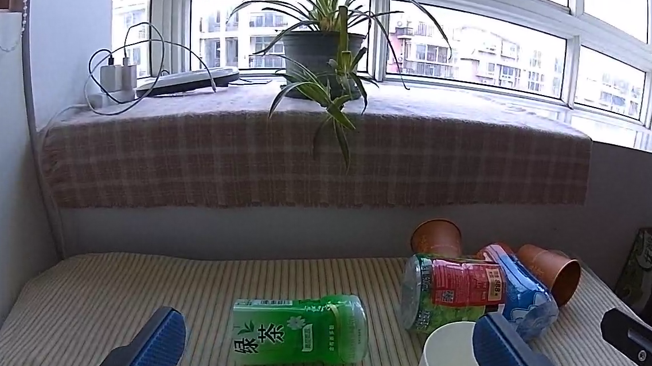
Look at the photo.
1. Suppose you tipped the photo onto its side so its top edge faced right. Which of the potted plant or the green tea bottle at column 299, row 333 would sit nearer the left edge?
the green tea bottle
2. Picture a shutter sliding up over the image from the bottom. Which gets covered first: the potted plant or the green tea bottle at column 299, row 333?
the green tea bottle
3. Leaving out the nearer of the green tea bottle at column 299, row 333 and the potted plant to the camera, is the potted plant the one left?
yes
